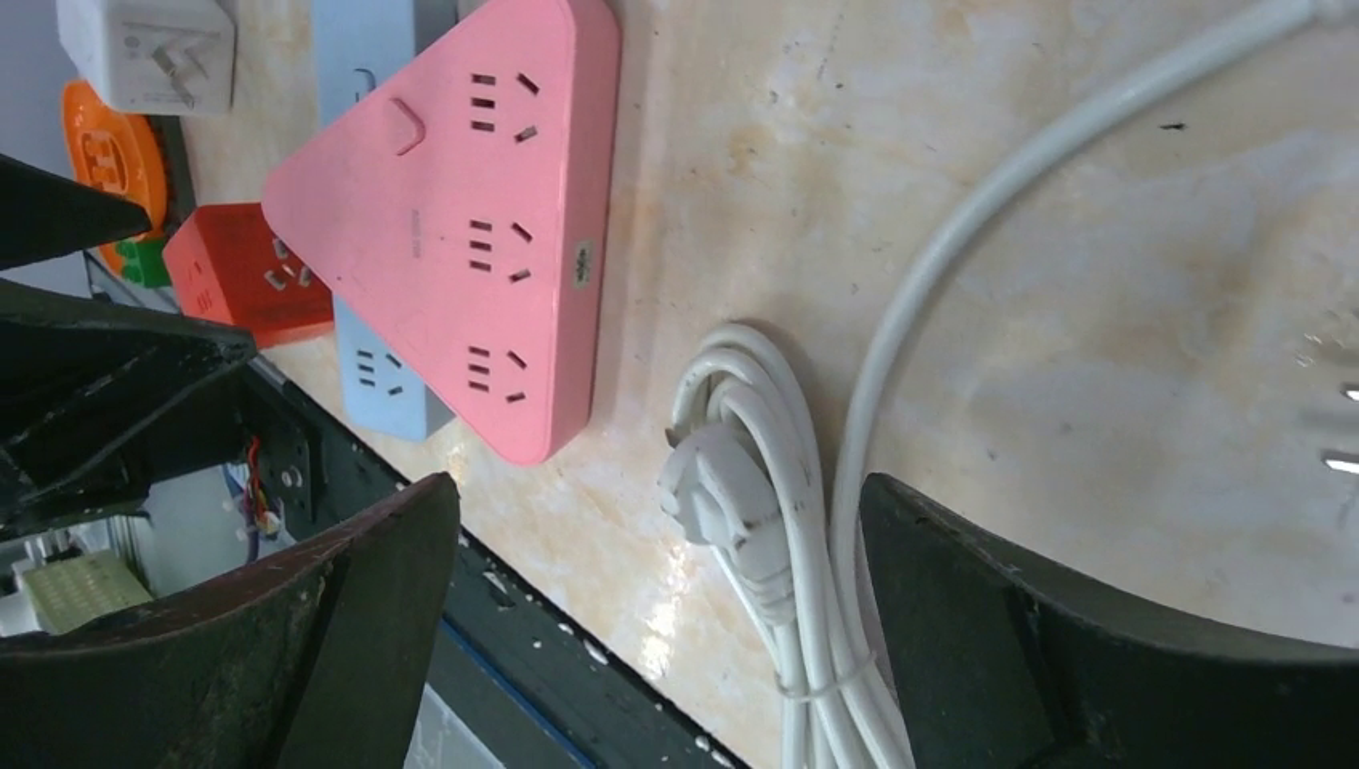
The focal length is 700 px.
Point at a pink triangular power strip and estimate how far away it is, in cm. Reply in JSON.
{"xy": [436, 204], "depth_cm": 21.5}
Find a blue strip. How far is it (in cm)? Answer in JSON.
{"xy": [483, 664], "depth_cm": 35.2}
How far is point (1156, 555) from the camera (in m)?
0.156
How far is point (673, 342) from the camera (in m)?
0.227
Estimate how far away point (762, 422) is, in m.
0.183
